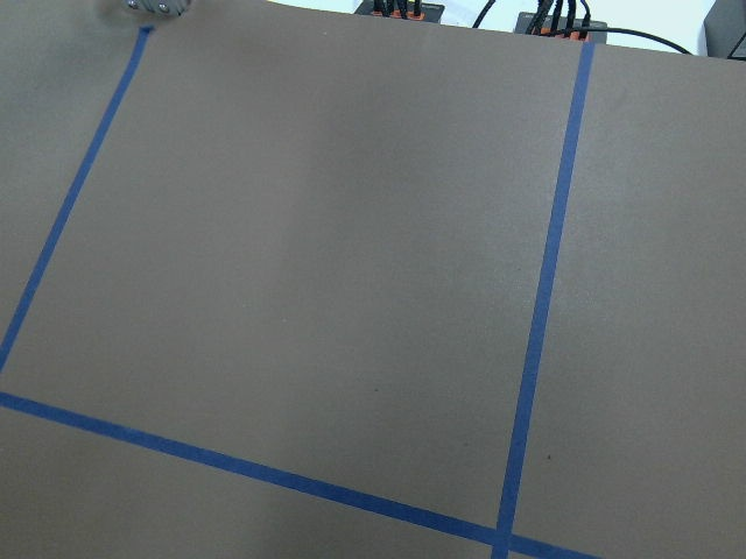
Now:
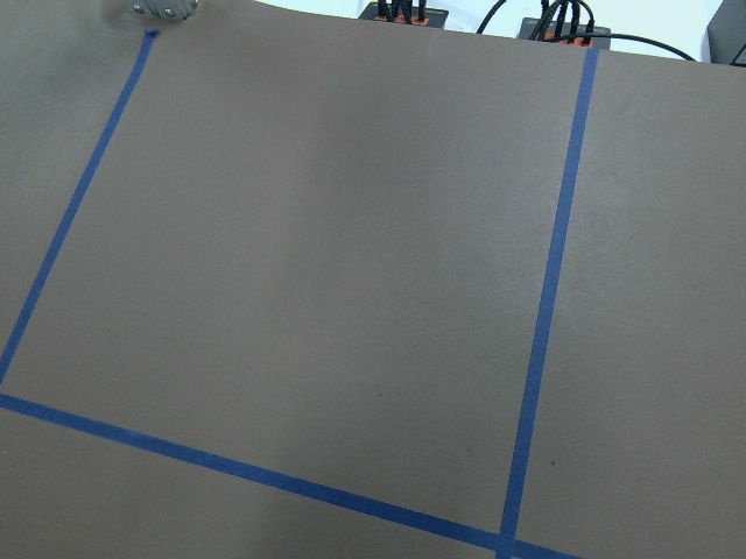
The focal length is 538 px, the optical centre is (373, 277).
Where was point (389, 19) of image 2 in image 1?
[385, 14]
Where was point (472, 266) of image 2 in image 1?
[468, 261]
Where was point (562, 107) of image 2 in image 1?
[558, 101]
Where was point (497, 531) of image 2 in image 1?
[493, 526]
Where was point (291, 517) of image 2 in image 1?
[289, 513]
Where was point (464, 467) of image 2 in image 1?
[461, 462]
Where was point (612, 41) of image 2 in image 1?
[608, 35]
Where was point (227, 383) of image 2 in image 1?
[224, 380]
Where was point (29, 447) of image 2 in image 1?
[26, 445]
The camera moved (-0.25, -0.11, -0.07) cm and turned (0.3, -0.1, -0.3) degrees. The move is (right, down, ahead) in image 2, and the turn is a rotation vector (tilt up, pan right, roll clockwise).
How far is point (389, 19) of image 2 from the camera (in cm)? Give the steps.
Same point in image 1: (385, 14)
Lens distortion: small
Corrected for the turn = (385, 14) rotated by (-0.3, 0.1, 0.3) degrees = (387, 18)
Parallax in x = 387 - 389 = -2 px, too small to triangulate
Depth ≈ 57.5 cm
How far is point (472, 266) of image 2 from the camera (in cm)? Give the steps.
Same point in image 1: (468, 261)
Lens distortion: small
Corrected for the turn = (468, 261) rotated by (-0.3, 0.1, 0.3) degrees = (469, 264)
Parallax in x = 469 - 472 = -3 px, too small to triangulate
Depth ≈ 40.9 cm
